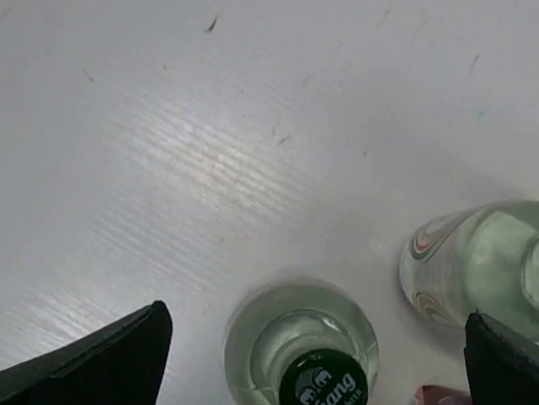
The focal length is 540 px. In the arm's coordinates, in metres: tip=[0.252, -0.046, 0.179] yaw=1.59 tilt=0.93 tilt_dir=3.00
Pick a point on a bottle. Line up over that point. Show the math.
Bottle: at (301, 350)
Spot straight below the gripper: (297, 311)
Error right in the image ≈ -0.002 m
Error up in the image ≈ -0.010 m
Image right, in the arm's axes = (cos(yaw), sin(yaw)) = (cos(1.59), sin(1.59)) = (-0.019, 1.000)
Image up, in the arm's axes = (-sin(yaw), cos(yaw)) = (-1.000, -0.019)
Move = error right × image right + error up × image up = -0.002 × (-0.019, 1.000) + (-0.010) × (-1.000, -0.019) = (0.010, -0.002) m
New position = tip + move = (0.252, -0.046) + (0.010, -0.002) = (0.262, -0.048) m
Length of the move = √(0.010² + (-0.002)²) = 0.010 m
Lined up already (within 0.02 m)? 0.010 < 0.02, so yes
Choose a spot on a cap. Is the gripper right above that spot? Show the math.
Cap: at (322, 387)
Spot straight below the gripper: (297, 311)
Error right in the image ≈ 0.004 m
Error up in the image ≈ -0.020 m
Image right, in the arm's axes = (cos(yaw), sin(yaw)) = (cos(1.59), sin(1.59)) = (-0.019, 1.000)
Image up, in the arm's axes = (-sin(yaw), cos(yaw)) = (-1.000, -0.019)
Move = error right × image right + error up × image up = 0.004 × (-0.019, 1.000) + (-0.020) × (-1.000, -0.019) = (0.020, 0.004) m
New position = tip + move = (0.252, -0.046) + (0.020, 0.004) = (0.272, -0.042) m
Length of the move = √(0.020² + 0.004²) = 0.02040 m
Lined up (within 0.02 m)? 0.02040 ≥ 0.02, so no
